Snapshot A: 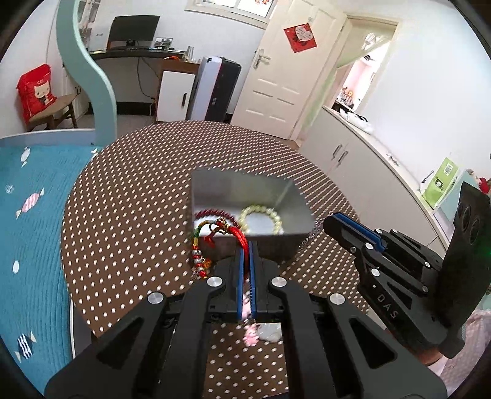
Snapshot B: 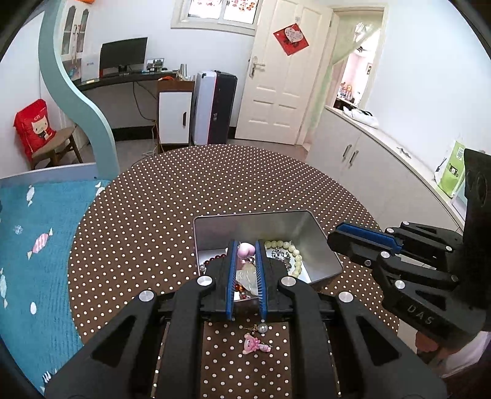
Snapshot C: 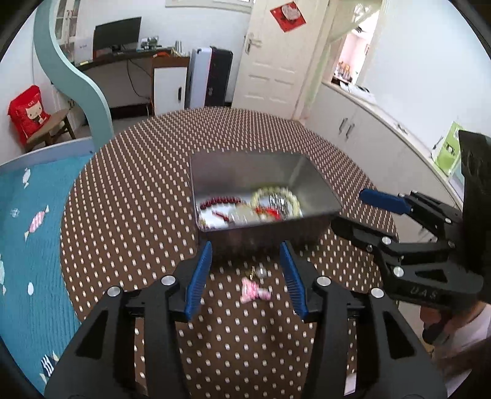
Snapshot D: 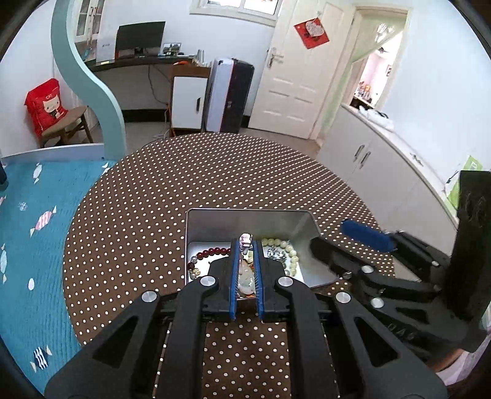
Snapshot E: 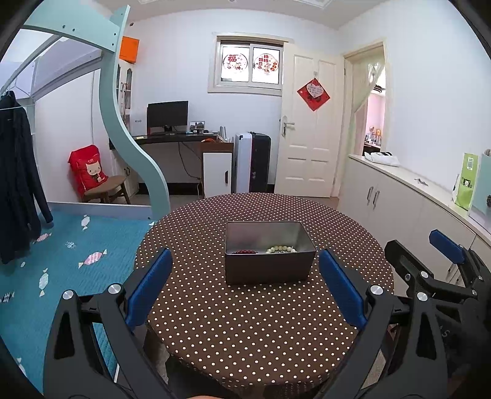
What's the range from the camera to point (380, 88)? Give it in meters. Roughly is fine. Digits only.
3.25
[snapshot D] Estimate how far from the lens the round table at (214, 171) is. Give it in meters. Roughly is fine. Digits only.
0.34
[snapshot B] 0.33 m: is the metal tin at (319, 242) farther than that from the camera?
Nope
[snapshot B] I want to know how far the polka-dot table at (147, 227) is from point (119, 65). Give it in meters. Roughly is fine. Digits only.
2.01
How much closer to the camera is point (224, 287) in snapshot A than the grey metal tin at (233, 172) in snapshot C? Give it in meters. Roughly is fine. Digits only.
0.15
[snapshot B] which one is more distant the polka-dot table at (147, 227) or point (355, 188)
point (355, 188)
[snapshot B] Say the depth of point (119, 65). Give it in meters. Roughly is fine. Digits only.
1.20
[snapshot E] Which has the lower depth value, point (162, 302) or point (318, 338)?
point (318, 338)
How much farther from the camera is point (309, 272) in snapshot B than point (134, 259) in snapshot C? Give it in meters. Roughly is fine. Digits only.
0.06
